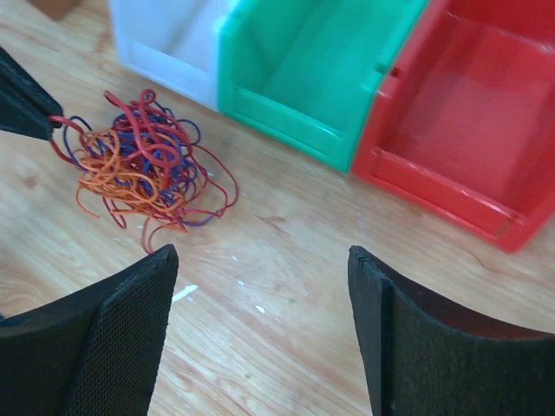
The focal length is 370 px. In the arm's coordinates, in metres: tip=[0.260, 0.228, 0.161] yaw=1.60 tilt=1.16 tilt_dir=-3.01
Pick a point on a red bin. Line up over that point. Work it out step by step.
Red bin: at (505, 87)
Where the gripper would land: (315, 283)
Error right in the image ~ 0.154 m
Error up in the image ~ 0.147 m
Image right, in the arm's axes = (cos(yaw), sin(yaw)) = (cos(1.60), sin(1.60)) = (-0.029, 1.000)
Image up, in the arm's axes = (-sin(yaw), cos(yaw)) = (-1.000, -0.029)
Move = error right * image right + error up * image up = 0.154 * (-0.029, 1.000) + 0.147 * (-1.000, -0.029) = (-0.151, 0.150) m
Target = tip + move = (0.260, 0.228) + (-0.151, 0.150) = (0.109, 0.378) m
Distance to move = sqrt((-0.151)**2 + 0.150**2) = 0.213 m
Lined up already (within 0.02 m)? 0.213 >= 0.02, so no
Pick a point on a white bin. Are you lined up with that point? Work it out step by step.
White bin: at (166, 29)
Where the gripper would land: (315, 283)
Error right in the image ~ -0.137 m
Error up in the image ~ 0.246 m
Image right, in the arm's axes = (cos(yaw), sin(yaw)) = (cos(1.60), sin(1.60)) = (-0.029, 1.000)
Image up, in the arm's axes = (-sin(yaw), cos(yaw)) = (-1.000, -0.029)
Move = error right * image right + error up * image up = -0.137 * (-0.029, 1.000) + 0.246 * (-1.000, -0.029) = (-0.242, -0.144) m
Target = tip + move = (0.260, 0.228) + (-0.242, -0.144) = (0.018, 0.084) m
Distance to move = sqrt((-0.242)**2 + (-0.144)**2) = 0.282 m
Lined up (within 0.02 m)? 0.282 >= 0.02, so no
